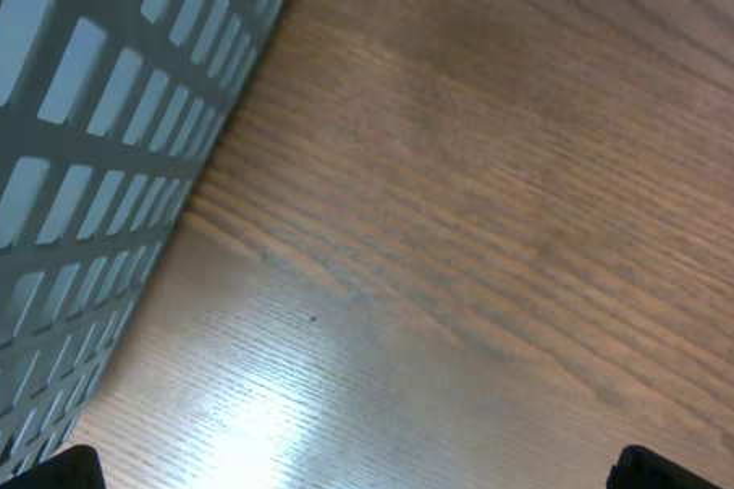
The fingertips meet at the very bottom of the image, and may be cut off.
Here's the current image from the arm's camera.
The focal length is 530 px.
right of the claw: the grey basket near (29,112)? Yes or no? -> No
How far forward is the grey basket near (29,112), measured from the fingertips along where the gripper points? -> 6.0cm
